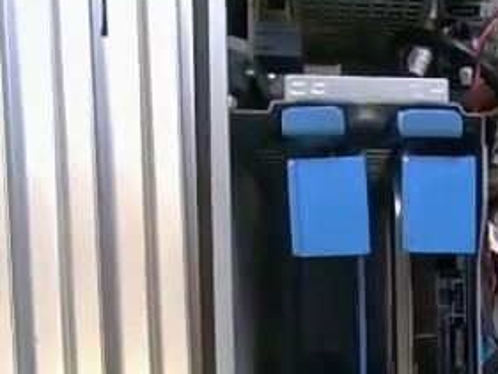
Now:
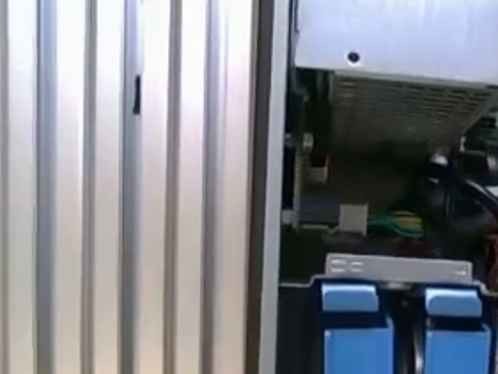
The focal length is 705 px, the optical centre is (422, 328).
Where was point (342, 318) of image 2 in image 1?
[307, 147]
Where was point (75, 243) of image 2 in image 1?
[46, 169]
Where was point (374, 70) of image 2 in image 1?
out of view
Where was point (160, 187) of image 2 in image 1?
[132, 105]
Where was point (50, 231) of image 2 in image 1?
[20, 157]
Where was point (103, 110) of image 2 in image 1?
[68, 29]
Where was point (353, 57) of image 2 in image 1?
out of view
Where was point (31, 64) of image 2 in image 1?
out of view
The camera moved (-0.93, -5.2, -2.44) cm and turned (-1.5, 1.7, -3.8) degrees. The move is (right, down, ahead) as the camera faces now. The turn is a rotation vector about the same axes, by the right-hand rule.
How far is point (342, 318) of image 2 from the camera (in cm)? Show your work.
In image 1: (307, 147)
Lens distortion: small
Without the rotation = (307, 147) rotated by (1.5, -1.7, 3.8) degrees = (298, 118)
Disparity in y = 118 − 318 = -200 px
Pixels from centre = 118 − 328 = -210 px
Depth = (focal length × move down − pixels from centre × move ahead) ÷ disparity = (705 × (-5.2) − (-210) × (-2.44)) ÷ (-200) = (-3666 − 512.4) ÷ (-200) = -4178.4 ÷ (-200) = 20.9 cm
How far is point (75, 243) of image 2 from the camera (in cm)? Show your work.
In image 1: (46, 169)
Lens distortion: small
Without the rotation = (46, 169) rotated by (1.5, -1.7, 3.8) degrees = (28, 121)
Disparity in y = 121 − 243 = -122 px
Pixels from centre = 121 − 328 = -207 px
Depth = (focal length × move down − pixels from centre × move ahead) ÷ disparity = (705 × (-5.2) − (-207) × (-2.44)) ÷ (-122) = (-3666 − 505.08) ÷ (-122) = -4171.08 ÷ (-122) = 34.2 cm
